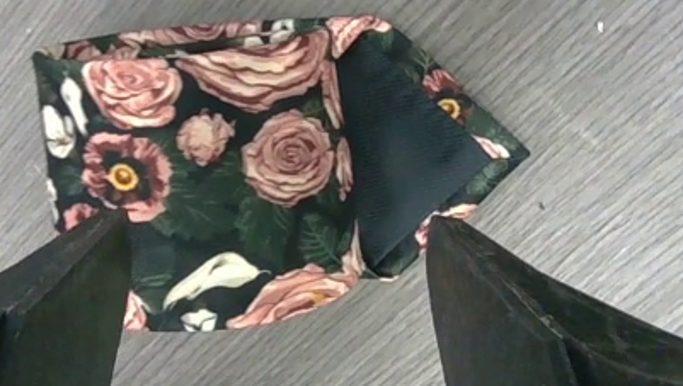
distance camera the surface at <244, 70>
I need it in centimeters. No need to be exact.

16 centimeters

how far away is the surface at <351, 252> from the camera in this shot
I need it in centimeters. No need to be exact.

19 centimeters

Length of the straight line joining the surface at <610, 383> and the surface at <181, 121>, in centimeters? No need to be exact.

11 centimeters

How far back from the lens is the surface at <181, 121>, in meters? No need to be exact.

0.16 meters

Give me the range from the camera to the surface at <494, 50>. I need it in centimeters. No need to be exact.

20 centimeters

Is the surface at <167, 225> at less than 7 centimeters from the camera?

No

